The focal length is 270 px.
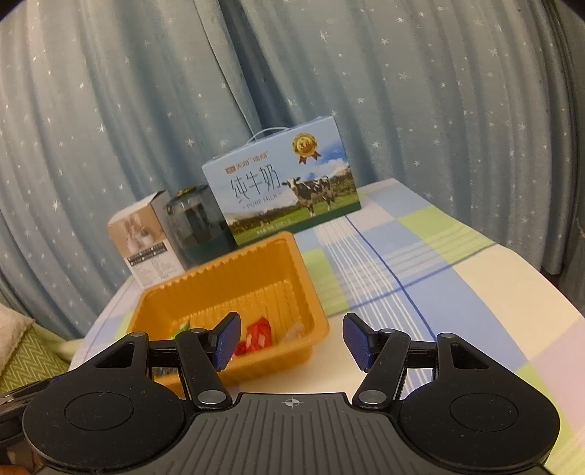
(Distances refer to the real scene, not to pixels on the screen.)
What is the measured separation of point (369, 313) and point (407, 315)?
4.8 cm

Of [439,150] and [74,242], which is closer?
[439,150]

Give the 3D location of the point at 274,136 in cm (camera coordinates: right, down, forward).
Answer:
(-3.6, -22.3, 48.8)

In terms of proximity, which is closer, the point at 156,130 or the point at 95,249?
the point at 156,130

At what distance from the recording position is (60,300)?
86.0cm

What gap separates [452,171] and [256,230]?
0.643 m

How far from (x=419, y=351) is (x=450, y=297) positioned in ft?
0.805

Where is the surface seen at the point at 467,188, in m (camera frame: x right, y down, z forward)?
(0.627, -0.231, 0.815)

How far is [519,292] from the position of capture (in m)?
0.234

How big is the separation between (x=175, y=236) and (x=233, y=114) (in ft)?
1.041

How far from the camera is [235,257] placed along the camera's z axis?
40.4cm

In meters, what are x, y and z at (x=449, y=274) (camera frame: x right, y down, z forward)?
(0.202, 0.028, 0.311)

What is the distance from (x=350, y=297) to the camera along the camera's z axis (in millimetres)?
350

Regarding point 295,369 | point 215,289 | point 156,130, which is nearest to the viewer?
point 295,369

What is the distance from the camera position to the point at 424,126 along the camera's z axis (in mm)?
654

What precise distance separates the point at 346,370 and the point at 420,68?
2.487ft

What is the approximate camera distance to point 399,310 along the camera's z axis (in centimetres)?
30.0

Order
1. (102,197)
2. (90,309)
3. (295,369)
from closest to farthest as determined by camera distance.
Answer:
(295,369), (102,197), (90,309)

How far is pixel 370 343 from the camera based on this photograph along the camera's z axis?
0.315 feet

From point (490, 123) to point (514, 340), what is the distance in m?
0.863

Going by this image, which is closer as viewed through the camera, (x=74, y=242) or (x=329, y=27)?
(x=329, y=27)

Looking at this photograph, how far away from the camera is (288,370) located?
283 mm

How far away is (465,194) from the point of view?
82.0 cm
